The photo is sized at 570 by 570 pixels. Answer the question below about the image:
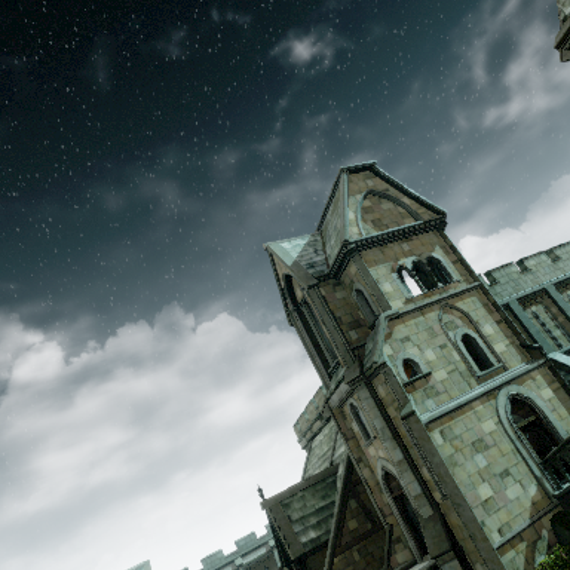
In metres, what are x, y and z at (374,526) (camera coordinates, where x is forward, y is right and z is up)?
(26.81, 4.90, -12.66)

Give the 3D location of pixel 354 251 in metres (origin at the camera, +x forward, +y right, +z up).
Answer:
(23.22, 3.46, 1.76)

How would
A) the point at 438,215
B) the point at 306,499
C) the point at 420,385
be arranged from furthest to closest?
the point at 306,499, the point at 438,215, the point at 420,385

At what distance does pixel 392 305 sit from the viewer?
73.2ft

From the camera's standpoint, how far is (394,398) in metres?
21.1

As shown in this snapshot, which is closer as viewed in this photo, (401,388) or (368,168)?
(401,388)

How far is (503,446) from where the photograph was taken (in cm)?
1949

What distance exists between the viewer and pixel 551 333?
86.6 feet

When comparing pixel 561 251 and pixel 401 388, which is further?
pixel 561 251

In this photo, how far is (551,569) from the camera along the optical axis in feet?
54.8

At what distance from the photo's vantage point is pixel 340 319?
24.2 meters

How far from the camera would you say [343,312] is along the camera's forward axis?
80.2 ft

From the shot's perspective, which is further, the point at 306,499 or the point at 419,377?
the point at 306,499

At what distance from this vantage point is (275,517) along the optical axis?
27.7m

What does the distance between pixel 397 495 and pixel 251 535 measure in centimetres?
3851

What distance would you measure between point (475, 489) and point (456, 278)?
9760 millimetres

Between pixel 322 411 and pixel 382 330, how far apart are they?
683 centimetres

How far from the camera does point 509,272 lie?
27.9 meters

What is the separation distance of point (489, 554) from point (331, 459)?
1556 cm

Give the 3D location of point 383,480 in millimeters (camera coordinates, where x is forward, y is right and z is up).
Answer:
(23045, 4666, -8884)

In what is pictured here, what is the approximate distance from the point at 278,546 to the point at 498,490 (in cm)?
1447

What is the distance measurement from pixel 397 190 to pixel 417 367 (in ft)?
33.5

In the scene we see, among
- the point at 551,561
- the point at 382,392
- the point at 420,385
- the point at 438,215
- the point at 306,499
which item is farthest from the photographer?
the point at 306,499
